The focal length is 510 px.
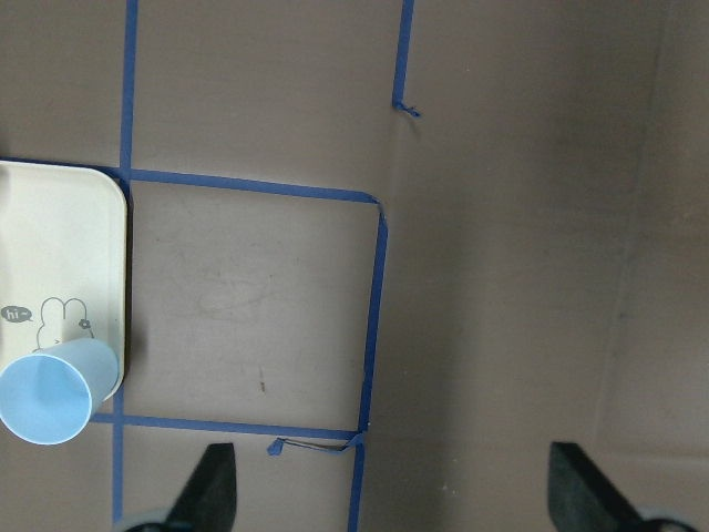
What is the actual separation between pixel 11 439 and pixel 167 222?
0.935 ft

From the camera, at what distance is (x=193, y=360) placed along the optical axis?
510 mm

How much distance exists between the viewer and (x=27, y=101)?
46.3 cm

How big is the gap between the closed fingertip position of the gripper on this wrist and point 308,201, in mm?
348

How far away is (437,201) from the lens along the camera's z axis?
482 millimetres

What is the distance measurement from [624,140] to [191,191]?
1.331 ft

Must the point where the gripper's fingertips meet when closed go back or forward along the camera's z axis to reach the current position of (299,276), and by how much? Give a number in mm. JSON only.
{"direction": "forward", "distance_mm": 334}

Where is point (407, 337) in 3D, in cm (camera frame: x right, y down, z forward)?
(4.7, 7.1, 50.6)

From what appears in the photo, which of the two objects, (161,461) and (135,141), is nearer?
(135,141)

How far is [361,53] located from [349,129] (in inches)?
2.61

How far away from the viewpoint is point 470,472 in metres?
0.533

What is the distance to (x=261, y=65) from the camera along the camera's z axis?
45.9cm

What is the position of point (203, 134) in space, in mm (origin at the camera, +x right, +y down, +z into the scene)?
(-143, -120, 470)

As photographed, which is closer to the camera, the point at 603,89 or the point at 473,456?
the point at 603,89

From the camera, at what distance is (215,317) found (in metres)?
0.502

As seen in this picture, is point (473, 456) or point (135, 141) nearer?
point (135, 141)

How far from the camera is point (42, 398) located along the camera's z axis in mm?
432

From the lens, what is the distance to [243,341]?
507 millimetres

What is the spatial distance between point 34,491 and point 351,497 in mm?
332

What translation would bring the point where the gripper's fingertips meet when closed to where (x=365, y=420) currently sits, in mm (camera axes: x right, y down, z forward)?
(-6, 99, 358)

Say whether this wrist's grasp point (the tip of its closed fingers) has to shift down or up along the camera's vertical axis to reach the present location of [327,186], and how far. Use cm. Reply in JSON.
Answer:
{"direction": "up", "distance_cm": 13.2}

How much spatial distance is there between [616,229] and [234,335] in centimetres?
38.3

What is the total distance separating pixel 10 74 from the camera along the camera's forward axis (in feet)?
1.505

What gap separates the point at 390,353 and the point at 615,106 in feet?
1.022

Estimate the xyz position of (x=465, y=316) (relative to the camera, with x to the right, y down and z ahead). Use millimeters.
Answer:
(105, 50, 503)
